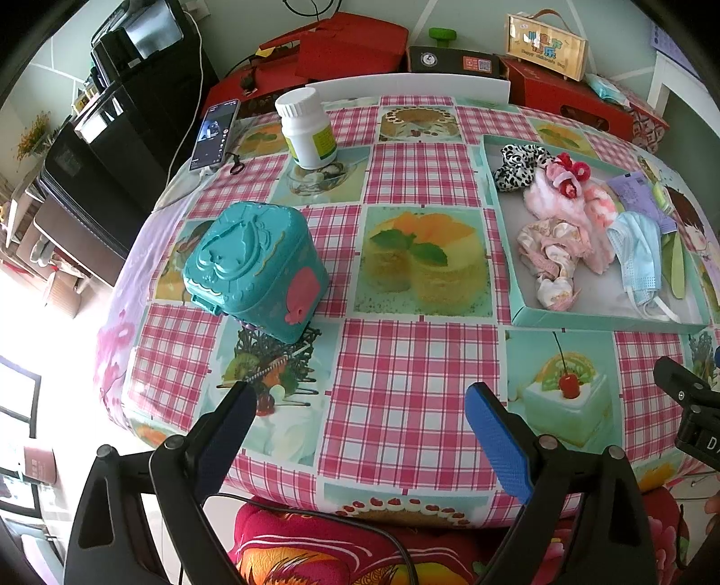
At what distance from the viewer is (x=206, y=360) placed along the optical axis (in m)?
0.23

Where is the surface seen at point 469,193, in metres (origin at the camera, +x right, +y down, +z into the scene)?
(0.116, -0.122, 0.256)

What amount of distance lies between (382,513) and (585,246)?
0.26 m

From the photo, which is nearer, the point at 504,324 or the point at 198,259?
the point at 198,259

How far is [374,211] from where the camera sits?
0.26 meters

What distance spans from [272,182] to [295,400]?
27.0 centimetres

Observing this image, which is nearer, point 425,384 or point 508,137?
point 425,384

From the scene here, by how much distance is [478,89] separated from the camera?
36.0 cm

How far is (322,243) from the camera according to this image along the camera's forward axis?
10.16 inches

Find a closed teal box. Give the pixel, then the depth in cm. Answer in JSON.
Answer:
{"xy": [254, 270], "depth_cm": 15.0}

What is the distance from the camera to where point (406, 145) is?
30.9 centimetres

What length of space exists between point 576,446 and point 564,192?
217 mm

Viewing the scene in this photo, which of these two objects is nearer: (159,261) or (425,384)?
(425,384)

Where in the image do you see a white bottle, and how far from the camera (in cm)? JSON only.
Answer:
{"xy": [308, 131], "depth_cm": 25.9}

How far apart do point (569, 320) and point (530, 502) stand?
17.6cm

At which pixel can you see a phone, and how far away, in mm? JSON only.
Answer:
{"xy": [214, 135], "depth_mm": 371}

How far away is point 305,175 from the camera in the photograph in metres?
0.32

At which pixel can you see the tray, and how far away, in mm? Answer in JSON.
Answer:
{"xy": [585, 317], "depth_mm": 158}

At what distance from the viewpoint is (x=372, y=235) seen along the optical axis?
9.85 inches

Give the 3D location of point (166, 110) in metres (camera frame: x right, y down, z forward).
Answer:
(-0.478, -0.495, 0.424)

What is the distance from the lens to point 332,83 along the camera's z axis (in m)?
0.41
